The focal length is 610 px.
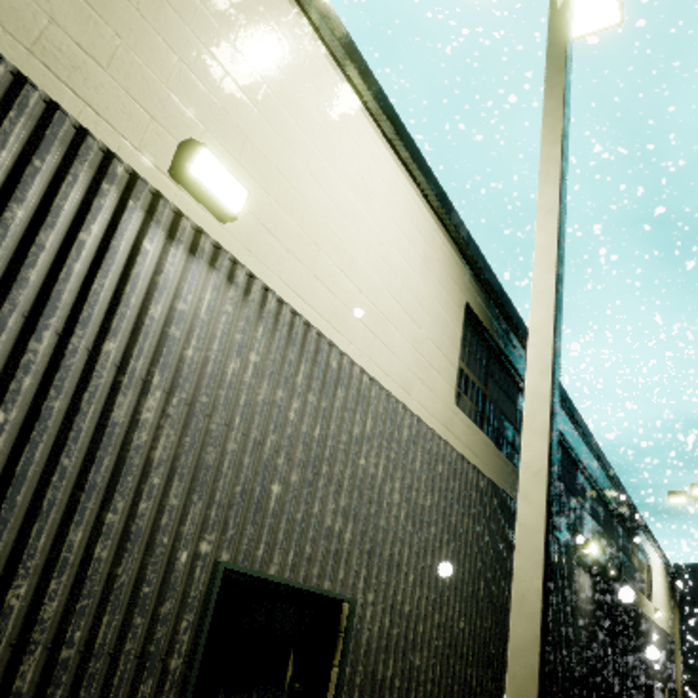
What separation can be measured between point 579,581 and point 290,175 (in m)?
9.56

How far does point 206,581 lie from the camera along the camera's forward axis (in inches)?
151

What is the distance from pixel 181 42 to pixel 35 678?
3780 mm

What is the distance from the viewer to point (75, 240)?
3537 mm

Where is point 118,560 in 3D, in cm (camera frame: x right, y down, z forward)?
(-119, 114, 340)

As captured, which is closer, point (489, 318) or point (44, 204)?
point (44, 204)

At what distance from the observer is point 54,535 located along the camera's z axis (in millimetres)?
3166

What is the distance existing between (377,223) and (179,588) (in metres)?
3.86

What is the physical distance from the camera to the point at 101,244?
12.0 ft

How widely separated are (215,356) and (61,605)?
1685 mm

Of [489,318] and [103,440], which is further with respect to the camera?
[489,318]

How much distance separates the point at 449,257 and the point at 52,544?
5.57 m

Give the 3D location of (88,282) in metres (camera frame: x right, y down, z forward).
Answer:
(-1.33, -0.32, 3.55)

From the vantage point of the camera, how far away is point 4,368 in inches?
123

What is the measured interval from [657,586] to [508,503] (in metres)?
15.3

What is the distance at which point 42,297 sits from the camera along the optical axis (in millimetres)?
3340

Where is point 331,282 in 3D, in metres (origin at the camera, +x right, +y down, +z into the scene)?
(-0.10, -0.54, 5.40)

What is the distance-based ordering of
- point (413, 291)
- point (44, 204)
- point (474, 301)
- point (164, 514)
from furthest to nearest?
point (474, 301), point (413, 291), point (164, 514), point (44, 204)

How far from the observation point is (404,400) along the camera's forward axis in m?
6.16

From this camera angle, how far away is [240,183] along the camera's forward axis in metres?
4.35

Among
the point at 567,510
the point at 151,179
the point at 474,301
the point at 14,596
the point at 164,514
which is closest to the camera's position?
the point at 14,596

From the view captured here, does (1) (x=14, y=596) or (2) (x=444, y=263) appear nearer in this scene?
(1) (x=14, y=596)

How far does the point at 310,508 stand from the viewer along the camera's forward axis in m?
4.73
